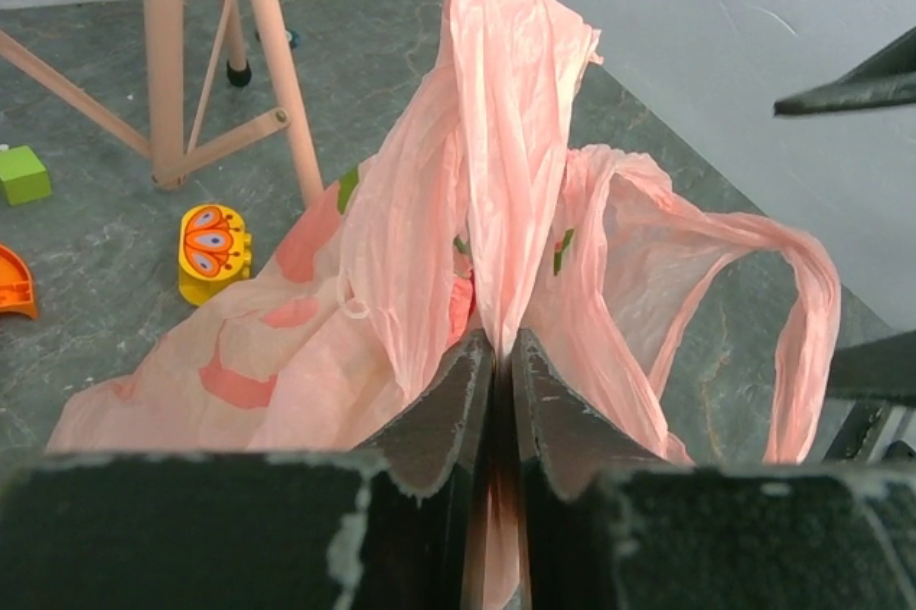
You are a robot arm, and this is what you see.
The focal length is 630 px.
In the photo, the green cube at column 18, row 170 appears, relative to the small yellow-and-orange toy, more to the left.
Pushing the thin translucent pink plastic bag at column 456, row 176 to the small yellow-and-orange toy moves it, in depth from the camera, farther
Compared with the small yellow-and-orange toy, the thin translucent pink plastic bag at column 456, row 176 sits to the right in the photo.
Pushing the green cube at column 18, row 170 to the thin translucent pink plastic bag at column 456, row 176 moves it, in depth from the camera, closer
